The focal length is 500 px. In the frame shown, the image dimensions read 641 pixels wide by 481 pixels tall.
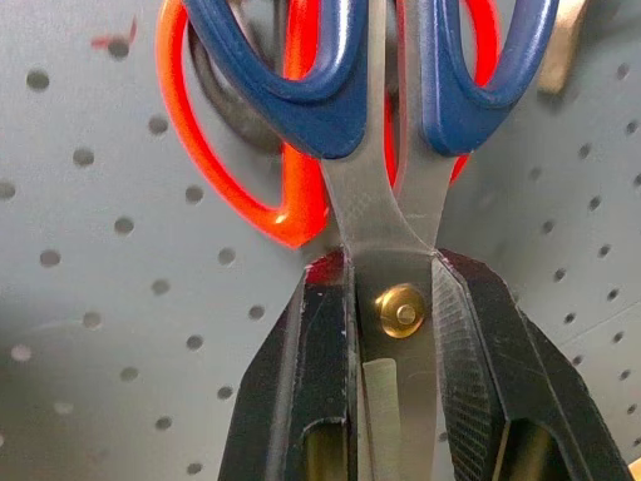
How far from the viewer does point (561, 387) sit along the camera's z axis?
0.063 meters

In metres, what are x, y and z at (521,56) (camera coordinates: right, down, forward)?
(0.038, -0.035, 0.090)

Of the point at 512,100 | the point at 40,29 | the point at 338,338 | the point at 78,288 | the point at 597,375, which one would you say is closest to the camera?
the point at 338,338

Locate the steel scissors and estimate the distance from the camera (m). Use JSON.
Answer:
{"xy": [364, 73], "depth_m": 0.078}

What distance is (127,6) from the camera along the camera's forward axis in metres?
0.157

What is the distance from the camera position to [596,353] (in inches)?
10.39

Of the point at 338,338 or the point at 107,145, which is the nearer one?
the point at 338,338

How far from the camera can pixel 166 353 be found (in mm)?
201

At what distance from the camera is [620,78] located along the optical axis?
0.670ft

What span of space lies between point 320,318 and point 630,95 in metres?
0.207

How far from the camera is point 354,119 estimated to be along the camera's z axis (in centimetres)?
7.9

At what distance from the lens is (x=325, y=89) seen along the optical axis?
0.074m

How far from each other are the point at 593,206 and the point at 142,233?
0.649 feet

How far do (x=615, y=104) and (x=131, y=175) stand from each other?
0.202 meters

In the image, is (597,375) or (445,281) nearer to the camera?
(445,281)

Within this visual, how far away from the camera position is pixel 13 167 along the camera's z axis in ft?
0.547

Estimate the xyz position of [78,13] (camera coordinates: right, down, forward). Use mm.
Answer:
(-76, -72, 155)

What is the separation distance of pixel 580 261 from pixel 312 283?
0.657 ft
